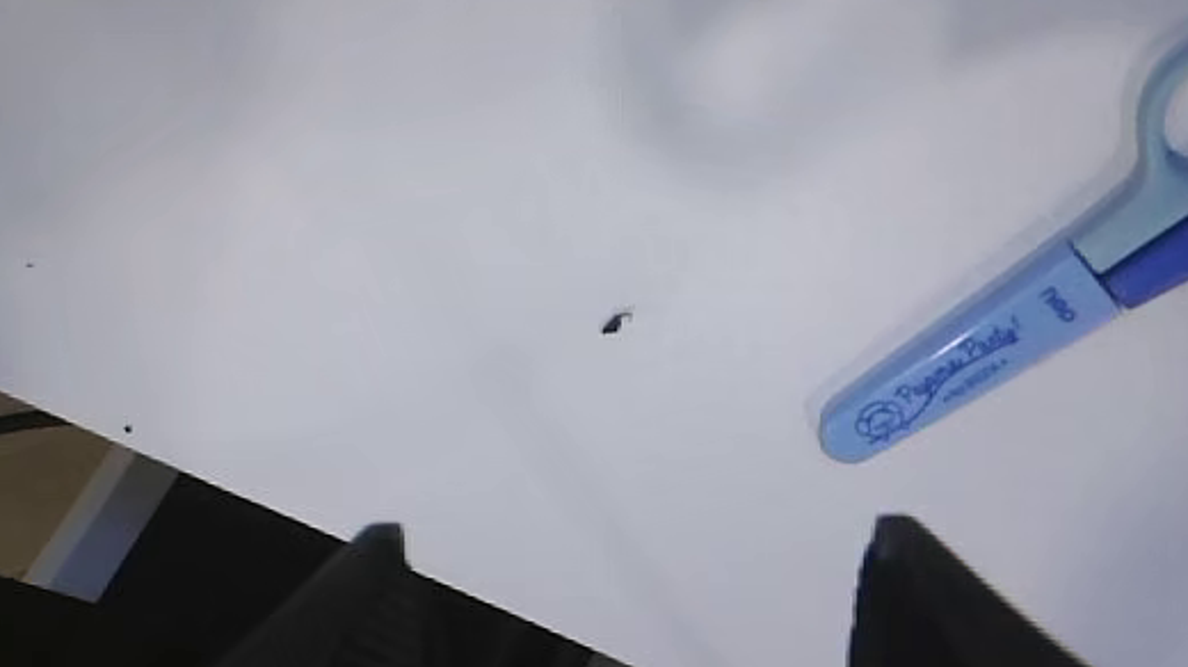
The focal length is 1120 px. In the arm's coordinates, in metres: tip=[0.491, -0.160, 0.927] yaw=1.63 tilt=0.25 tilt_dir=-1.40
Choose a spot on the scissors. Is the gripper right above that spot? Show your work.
Scissors: at (1166, 234)
Going straight down, the gripper lands at: (770, 169)
Error right in the image ≈ 0.077 m
Error up in the image ≈ -0.005 m
Image right, in the arm's axes = (cos(yaw), sin(yaw)) = (cos(1.63), sin(1.63)) = (-0.059, 0.998)
Image up, in the arm's axes = (-sin(yaw), cos(yaw)) = (-0.998, -0.059)
Move = error right * image right + error up * image up = 0.077 * (-0.059, 0.998) + (-0.005) * (-0.998, -0.059) = (0.000, 0.077) m
Target = tip + move = (0.491, -0.160) + (0.000, 0.077) = (0.491, -0.083) m
Distance to move = sqrt(0.000^2 + 0.077^2) = 0.077 m
Lined up (within 0.02 m)? 0.077 >= 0.02, so no
